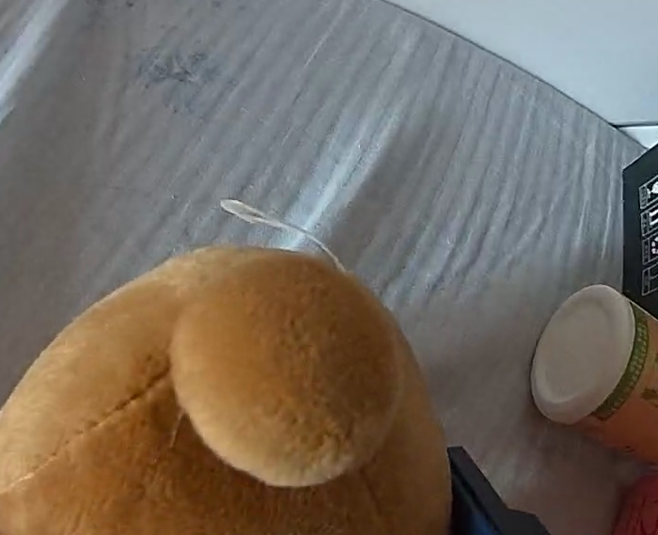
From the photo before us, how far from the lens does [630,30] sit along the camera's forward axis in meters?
0.253

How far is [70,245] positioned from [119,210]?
0.070 feet

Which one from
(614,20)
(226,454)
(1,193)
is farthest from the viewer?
(614,20)

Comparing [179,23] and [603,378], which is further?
[179,23]

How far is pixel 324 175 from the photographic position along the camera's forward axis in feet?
0.720

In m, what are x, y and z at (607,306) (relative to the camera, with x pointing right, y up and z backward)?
(0.101, -0.012, -0.191)

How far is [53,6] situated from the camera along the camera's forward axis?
0.208m

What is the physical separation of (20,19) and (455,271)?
20.6 centimetres

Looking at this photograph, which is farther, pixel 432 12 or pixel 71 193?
pixel 432 12

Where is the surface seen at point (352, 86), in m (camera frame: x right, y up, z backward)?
(0.012, 0.078, -0.244)

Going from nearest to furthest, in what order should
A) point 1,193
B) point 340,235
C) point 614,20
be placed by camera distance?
point 1,193 < point 340,235 < point 614,20

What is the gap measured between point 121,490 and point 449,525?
0.059 meters

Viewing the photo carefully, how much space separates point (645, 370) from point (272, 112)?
169 mm

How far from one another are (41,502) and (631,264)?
0.263 meters

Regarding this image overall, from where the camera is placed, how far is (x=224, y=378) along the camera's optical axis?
3.00 inches

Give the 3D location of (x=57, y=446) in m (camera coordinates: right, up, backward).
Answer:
(-0.039, -0.026, -0.075)

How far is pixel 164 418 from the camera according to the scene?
0.250 ft

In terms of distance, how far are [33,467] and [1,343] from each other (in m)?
0.097

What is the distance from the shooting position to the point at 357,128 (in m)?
0.235

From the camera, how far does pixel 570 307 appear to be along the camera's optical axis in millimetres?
210

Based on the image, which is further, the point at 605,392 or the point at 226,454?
the point at 605,392

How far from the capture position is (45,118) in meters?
0.187

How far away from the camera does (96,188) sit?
0.185m
